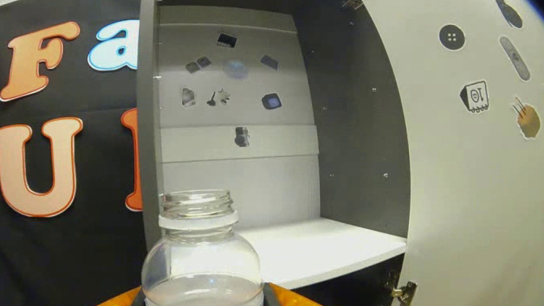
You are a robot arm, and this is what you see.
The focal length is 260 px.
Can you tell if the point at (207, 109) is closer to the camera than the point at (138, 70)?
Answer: No.
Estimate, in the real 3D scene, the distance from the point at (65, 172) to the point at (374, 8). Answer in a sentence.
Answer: I get 32.2 inches.
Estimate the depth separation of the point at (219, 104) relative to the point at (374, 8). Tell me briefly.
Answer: Roughly 6.6 inches.
